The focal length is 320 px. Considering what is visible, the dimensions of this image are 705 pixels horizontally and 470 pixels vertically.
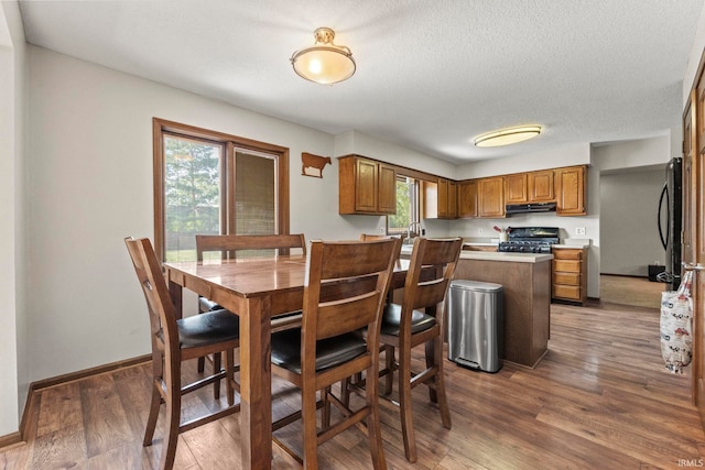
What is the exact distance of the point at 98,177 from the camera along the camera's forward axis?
2.38m

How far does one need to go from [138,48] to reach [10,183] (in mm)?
1212

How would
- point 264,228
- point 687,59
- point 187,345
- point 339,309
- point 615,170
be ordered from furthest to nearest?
point 615,170 > point 264,228 > point 687,59 > point 187,345 > point 339,309

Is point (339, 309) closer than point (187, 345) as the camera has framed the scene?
Yes

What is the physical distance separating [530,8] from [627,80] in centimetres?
156

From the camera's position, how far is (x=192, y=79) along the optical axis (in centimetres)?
262

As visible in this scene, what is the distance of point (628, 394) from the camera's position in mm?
2016

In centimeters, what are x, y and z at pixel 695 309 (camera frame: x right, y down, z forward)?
(200, 44, 184)

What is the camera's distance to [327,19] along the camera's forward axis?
6.17 ft

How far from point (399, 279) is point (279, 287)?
70 cm

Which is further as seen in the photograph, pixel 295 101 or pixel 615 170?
pixel 615 170

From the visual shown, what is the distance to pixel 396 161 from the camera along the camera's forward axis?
4.66m

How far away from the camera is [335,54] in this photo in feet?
5.99

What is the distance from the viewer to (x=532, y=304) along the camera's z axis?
92.6 inches

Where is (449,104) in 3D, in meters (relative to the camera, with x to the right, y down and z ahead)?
(0.97, -1.31, 3.15)

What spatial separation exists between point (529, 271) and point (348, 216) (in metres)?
2.47

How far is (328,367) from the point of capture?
1.18 meters

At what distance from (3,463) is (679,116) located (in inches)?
237

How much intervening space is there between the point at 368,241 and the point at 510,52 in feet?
6.62

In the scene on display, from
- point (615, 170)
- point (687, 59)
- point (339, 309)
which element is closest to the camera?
point (339, 309)

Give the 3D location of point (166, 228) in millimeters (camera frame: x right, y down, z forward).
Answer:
(-1675, -60, 2846)

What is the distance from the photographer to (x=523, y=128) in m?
3.78

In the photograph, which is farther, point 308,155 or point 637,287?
point 637,287
